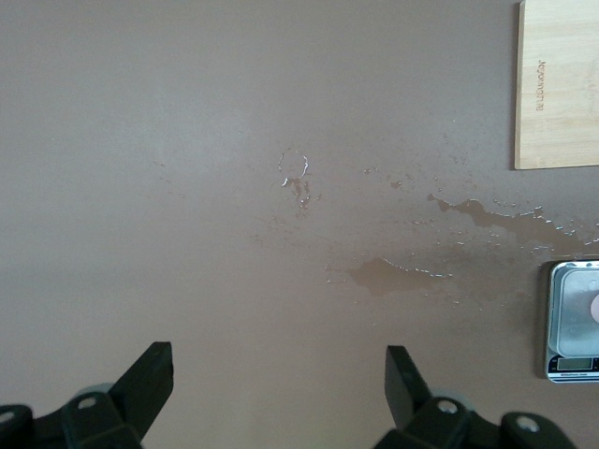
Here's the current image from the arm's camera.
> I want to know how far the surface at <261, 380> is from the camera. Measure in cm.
62.6 centimetres or so.
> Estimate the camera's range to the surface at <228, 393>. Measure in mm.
About 632 millimetres from the camera.
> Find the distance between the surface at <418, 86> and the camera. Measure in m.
It's 0.541 metres away.
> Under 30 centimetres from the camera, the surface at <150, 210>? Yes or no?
no
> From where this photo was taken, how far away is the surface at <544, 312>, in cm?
It's 58.8 centimetres away.
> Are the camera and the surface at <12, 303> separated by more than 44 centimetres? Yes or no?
yes
